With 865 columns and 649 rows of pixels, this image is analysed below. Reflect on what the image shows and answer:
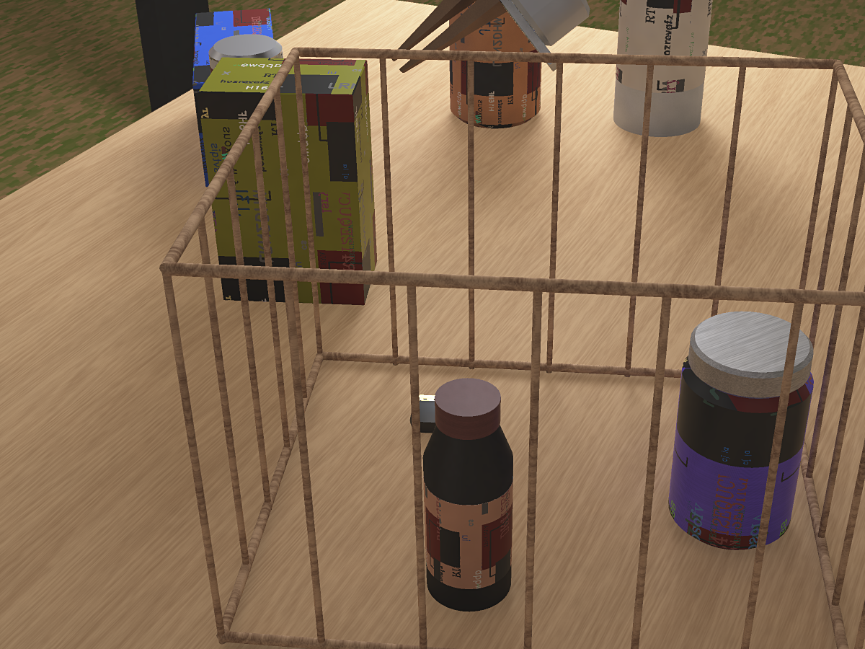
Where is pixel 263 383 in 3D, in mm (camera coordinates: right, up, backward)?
(-105, -36, -785)

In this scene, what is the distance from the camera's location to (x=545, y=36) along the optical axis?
2.668ft

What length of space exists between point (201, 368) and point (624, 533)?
0.964ft

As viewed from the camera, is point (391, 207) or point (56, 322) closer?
point (391, 207)

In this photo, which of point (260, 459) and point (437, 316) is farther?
point (437, 316)

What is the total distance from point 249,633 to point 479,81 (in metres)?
0.61

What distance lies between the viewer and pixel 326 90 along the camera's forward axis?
786mm

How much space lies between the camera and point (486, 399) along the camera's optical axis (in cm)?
57.2

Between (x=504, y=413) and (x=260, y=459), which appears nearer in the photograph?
(x=260, y=459)

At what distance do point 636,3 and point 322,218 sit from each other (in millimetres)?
372

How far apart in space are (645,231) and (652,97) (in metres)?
0.18

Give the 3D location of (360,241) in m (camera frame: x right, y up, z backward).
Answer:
(-0.048, 0.055, -0.834)

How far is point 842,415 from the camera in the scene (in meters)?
0.61

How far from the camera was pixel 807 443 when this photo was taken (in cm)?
72.3

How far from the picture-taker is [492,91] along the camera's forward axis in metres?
1.08

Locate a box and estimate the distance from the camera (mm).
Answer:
[328,167], 808 mm

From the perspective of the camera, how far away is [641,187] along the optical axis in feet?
2.34

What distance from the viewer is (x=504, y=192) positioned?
1.00 m
